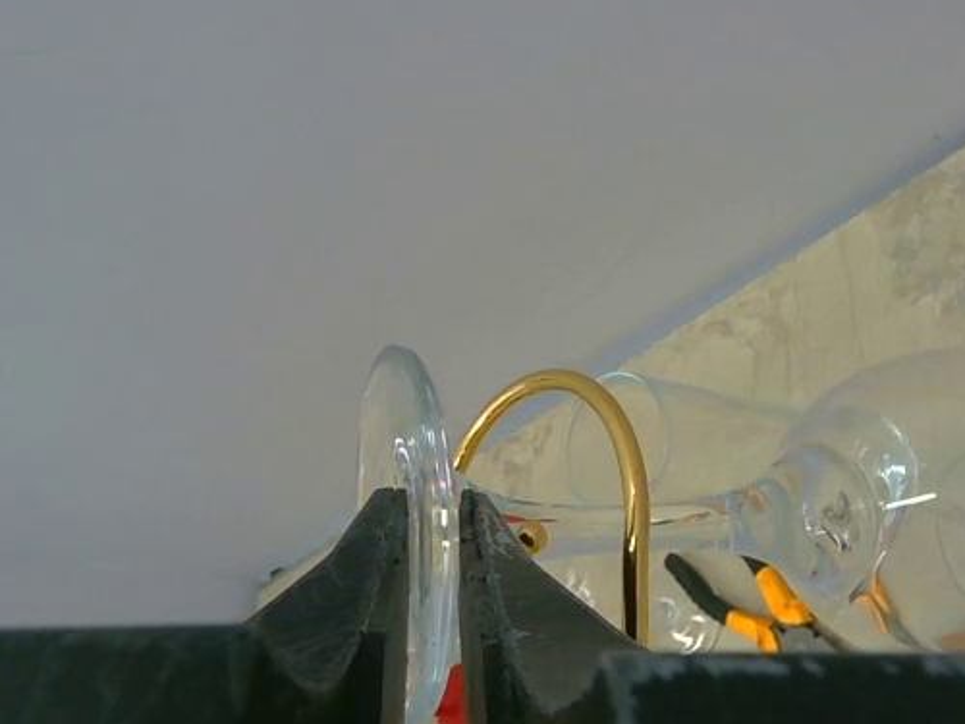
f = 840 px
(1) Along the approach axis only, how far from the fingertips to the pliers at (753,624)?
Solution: 0.132 m
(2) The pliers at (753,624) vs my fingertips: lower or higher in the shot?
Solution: lower
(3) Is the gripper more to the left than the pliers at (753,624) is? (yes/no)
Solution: yes
